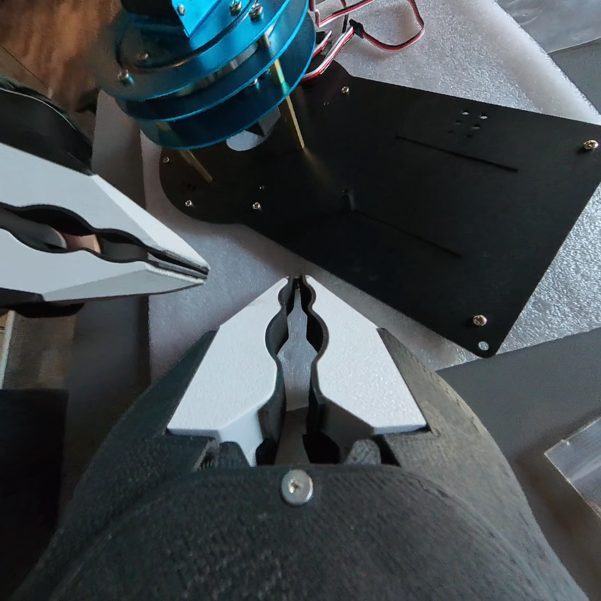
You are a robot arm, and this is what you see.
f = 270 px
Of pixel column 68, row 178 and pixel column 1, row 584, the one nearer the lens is pixel column 68, row 178.
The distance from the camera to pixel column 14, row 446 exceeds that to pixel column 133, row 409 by 11.2 cm.
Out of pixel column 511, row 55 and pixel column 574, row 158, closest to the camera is pixel column 574, row 158.
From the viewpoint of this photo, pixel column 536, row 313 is 12.0 cm away.
